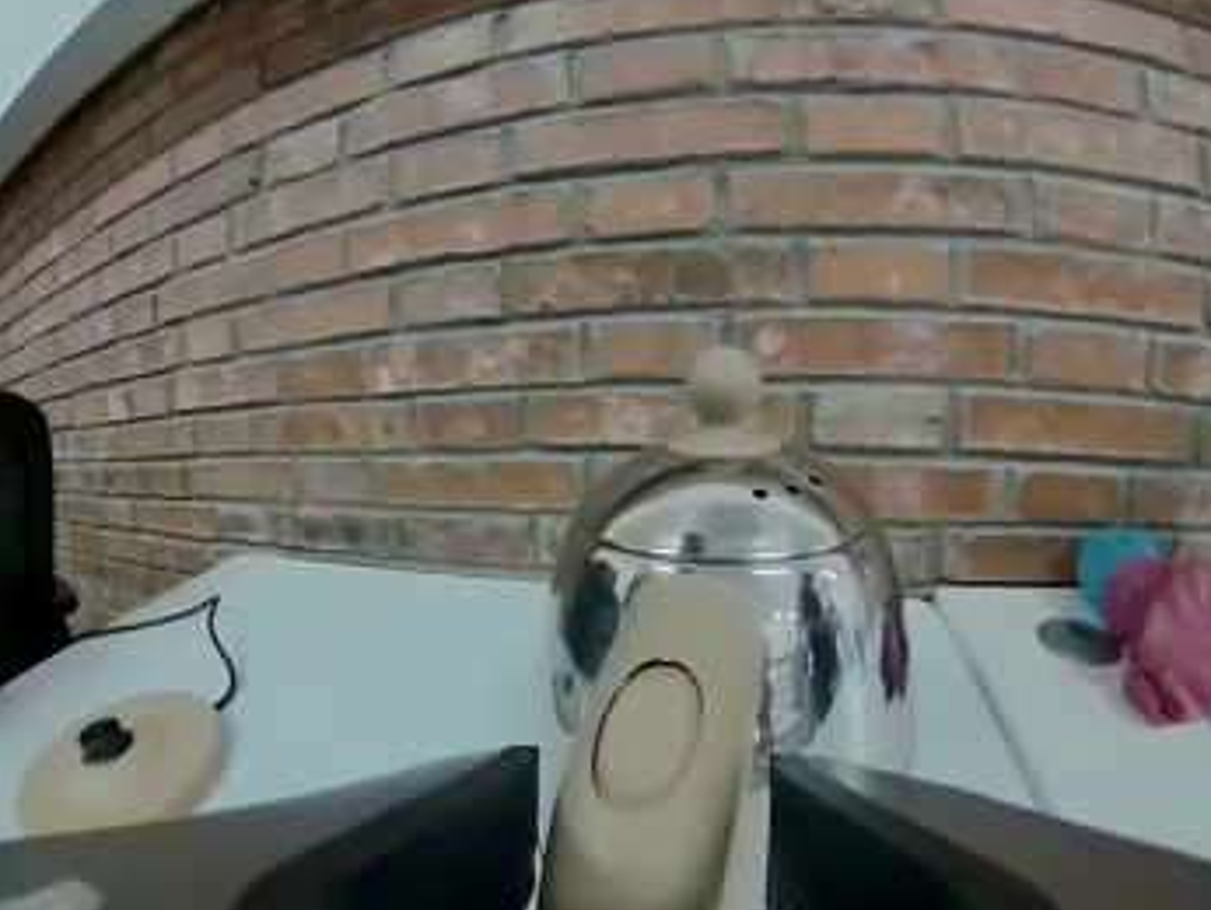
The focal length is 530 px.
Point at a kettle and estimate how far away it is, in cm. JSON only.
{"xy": [726, 502], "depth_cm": 15.4}
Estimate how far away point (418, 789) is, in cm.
7.0
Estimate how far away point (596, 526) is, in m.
0.164
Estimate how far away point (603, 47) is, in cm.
36.7
